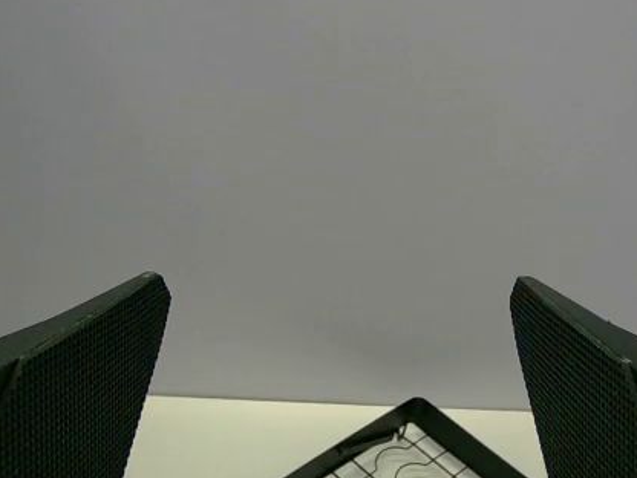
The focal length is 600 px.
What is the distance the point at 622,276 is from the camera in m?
0.849

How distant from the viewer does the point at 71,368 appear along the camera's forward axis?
10.5 cm

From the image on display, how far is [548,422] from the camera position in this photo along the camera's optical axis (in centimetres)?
11.8

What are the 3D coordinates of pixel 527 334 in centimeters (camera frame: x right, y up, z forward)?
(4.7, -2.1, 13.2)

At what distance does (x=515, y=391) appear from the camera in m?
0.938

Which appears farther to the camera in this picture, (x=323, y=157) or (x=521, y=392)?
(x=521, y=392)

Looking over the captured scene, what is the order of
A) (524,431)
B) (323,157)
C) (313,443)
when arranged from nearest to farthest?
(323,157), (313,443), (524,431)

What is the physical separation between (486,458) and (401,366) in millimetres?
172

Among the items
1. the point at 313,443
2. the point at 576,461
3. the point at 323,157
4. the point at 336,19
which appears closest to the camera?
the point at 576,461

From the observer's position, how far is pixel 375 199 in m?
0.744

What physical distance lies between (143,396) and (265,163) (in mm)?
583

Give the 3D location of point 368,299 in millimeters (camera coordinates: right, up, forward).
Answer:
(69, -82, 818)

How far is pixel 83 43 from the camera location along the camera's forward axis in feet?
2.036

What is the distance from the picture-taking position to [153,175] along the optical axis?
69.9cm

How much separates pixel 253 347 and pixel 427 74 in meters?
0.431

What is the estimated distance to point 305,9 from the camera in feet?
2.049

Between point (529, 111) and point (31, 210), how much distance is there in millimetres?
596

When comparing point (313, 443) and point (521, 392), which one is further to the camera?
point (521, 392)

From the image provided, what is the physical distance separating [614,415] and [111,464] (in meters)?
0.094

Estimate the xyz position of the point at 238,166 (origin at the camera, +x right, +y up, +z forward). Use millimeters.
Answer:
(-93, 85, 704)

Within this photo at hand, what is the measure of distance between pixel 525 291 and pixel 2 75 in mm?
644

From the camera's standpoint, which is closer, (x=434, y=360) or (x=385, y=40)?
(x=385, y=40)

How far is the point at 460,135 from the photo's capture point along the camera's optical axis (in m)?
0.713
